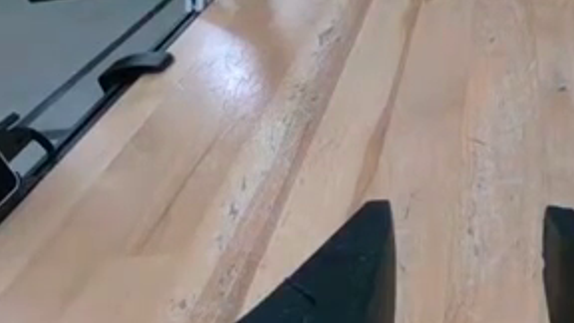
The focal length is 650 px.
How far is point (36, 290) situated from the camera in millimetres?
367

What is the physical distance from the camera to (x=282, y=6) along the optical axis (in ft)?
2.047

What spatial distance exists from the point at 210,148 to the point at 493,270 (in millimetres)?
219

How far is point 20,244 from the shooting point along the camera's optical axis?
40.8 cm

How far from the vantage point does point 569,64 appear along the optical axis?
39.6 cm

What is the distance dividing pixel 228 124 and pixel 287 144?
0.062 meters

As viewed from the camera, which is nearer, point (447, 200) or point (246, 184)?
point (447, 200)

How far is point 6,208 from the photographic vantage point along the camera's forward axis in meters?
0.441

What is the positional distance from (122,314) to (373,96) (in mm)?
205

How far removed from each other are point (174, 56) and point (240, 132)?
0.174 m

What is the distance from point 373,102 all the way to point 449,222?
0.136 meters

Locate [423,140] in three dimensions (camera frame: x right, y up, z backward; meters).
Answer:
(0.081, 0.012, -0.375)

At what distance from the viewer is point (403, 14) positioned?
1.741ft

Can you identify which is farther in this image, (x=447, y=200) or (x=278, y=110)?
(x=278, y=110)

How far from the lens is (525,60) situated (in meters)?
0.414

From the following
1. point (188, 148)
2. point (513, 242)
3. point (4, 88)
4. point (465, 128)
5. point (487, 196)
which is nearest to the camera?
point (513, 242)

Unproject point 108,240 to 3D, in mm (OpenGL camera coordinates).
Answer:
(-96, -43, -385)

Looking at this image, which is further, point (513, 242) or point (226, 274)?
point (226, 274)

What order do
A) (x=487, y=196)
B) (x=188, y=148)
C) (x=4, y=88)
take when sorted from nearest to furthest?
(x=487, y=196), (x=188, y=148), (x=4, y=88)

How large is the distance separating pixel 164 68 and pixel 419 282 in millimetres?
352

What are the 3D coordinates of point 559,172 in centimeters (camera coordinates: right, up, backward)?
(14.0, -0.6, -31.5)

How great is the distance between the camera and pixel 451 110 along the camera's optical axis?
39.2 centimetres

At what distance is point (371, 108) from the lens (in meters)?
0.422
